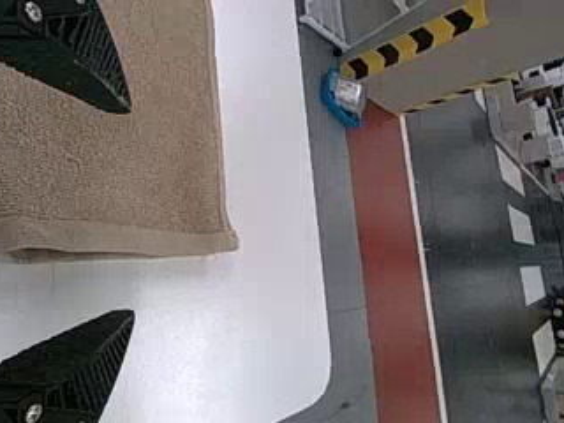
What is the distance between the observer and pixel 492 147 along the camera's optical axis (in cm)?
562.0

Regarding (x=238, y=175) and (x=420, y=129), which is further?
(x=420, y=129)

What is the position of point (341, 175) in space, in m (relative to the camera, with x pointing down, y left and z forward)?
(-0.196, -0.321, 2.078)

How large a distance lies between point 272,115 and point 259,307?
19.1 centimetres

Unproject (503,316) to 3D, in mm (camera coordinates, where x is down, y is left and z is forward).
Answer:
(1173, -2474, 4238)

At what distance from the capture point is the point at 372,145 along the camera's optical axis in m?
2.470

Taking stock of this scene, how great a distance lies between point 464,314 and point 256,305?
11.217ft

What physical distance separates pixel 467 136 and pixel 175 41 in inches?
192.13

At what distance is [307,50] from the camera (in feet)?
6.710

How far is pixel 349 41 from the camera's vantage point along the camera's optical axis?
2.229 m

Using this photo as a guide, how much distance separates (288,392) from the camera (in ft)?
1.093

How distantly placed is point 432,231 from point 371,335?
1333mm

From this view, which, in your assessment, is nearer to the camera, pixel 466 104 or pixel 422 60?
pixel 422 60

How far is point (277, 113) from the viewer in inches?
15.68

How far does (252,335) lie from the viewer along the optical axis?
31.5 cm

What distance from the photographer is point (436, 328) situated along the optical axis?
107.35 inches

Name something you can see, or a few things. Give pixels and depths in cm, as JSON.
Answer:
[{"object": "towel", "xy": [97, 150], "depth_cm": 23.5}]

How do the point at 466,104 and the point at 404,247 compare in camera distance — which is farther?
the point at 466,104
